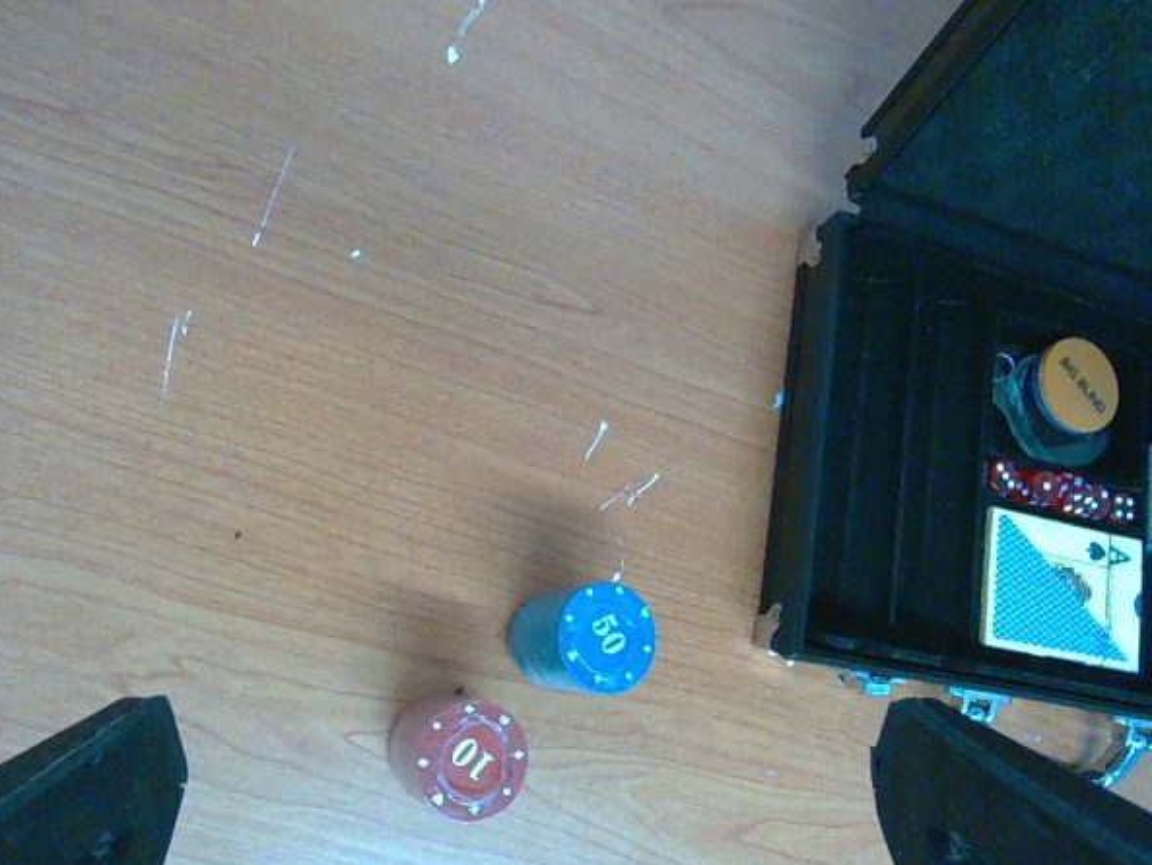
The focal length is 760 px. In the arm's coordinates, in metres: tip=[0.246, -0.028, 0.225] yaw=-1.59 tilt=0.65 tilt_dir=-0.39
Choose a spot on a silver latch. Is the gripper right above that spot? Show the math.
Silver latch: at (982, 700)
Where the gripper would land: (385, 643)
Gap right in the picture ≈ 0.264 m
Gap up in the picture ≈ -0.029 m
Picture right, in the arm's axes = (cos(yaw), sin(yaw)) = (cos(-1.59), sin(-1.59)) = (-0.019, -1.000)
Picture up, in the arm's axes = (-sin(yaw), cos(yaw)) = (1.000, -0.019)
Move = gap right · picture right + gap up · picture up = 0.264 · (-0.019, -1.000) + (-0.029) · (1.000, -0.019) = (-0.034, -0.263) m
Goal = tip + move = (0.246, -0.028) + (-0.034, -0.263) = (0.212, -0.291) m
Distance to move = √((-0.034)² + (-0.263)²) = 0.265 m
Lined up (within 0.02 m)? 0.265 ≥ 0.02, so no
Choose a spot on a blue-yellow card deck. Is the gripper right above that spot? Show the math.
Blue-yellow card deck: at (1063, 584)
Where the gripper would land: (385, 643)
Gap right in the picture ≈ 0.313 m
Gap up in the picture ≈ 0.023 m
Picture right, in the arm's axes = (cos(yaw), sin(yaw)) = (cos(-1.59), sin(-1.59)) = (-0.019, -1.000)
Picture up, in the arm's axes = (-sin(yaw), cos(yaw)) = (1.000, -0.019)
Move = gap right · picture right + gap up · picture up = 0.313 · (-0.019, -1.000) + 0.023 · (1.000, -0.019) = (0.017, -0.313) m
Goal = tip + move = (0.246, -0.028) + (0.017, -0.313) = (0.263, -0.341) m
Distance to move = √(0.017² + (-0.313)²) = 0.313 m
Lined up (within 0.02 m)? 0.313 ≥ 0.02, so no
